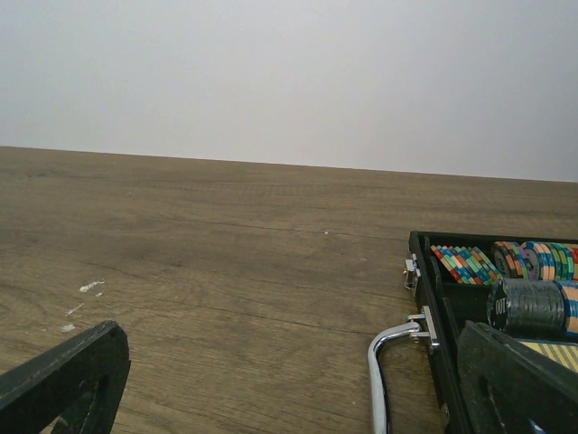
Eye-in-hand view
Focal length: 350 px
What is the depth value of pixel x=140, y=217, in mm? Digits only.
403
If I'm looking through this camera, how far away is pixel x=513, y=302, in mm? Digits only.
226
pixel x=278, y=374 further than 150 mm from cam
True or false?
True.
Compute the norm of the vector from pixel x=513, y=302 to pixel x=520, y=298. (in mm) Digits only.
5
